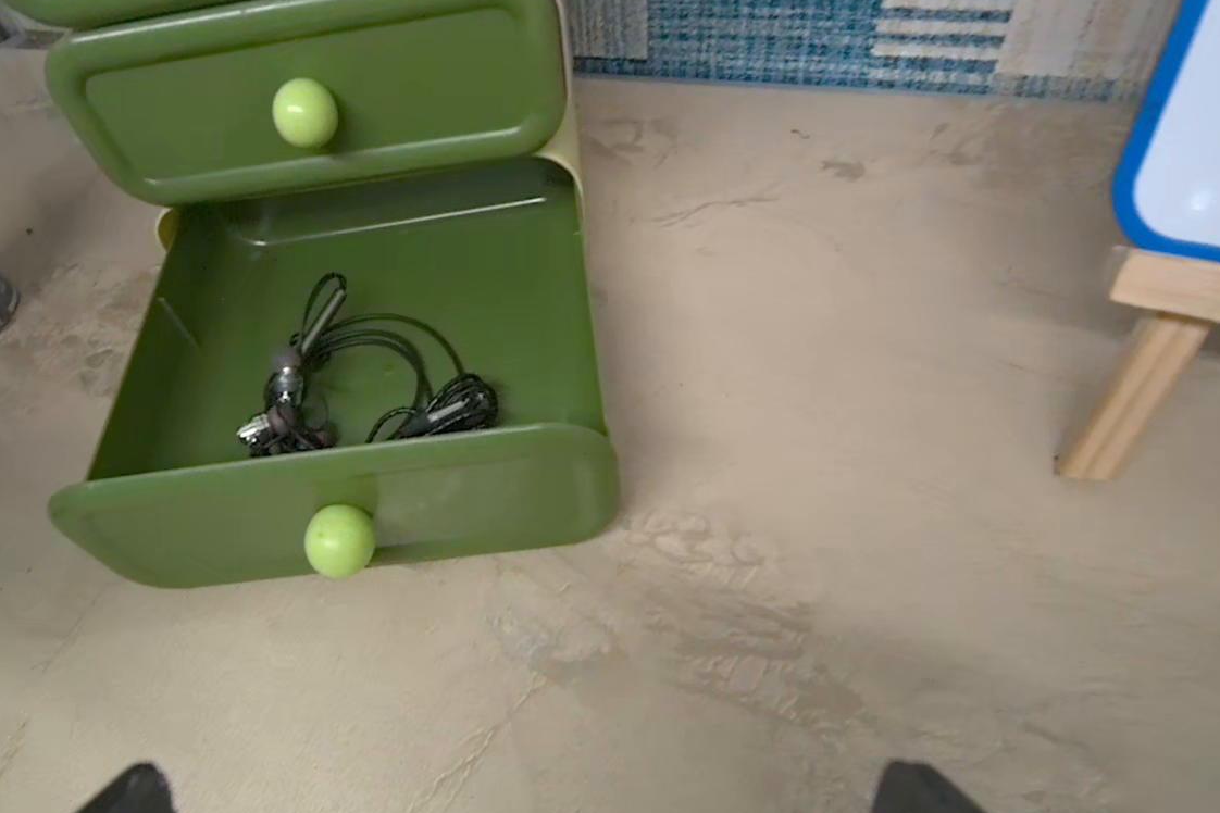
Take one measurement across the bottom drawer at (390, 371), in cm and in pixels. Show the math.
Physical size: about 20.9 cm
Opposite edges: (110, 412), (593, 343)
Size in pixels = sqrt((593 - 110)^2 + (412 - 343)^2) = 488 px
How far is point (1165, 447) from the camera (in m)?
0.274
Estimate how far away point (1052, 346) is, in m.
0.309
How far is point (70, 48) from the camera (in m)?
0.275
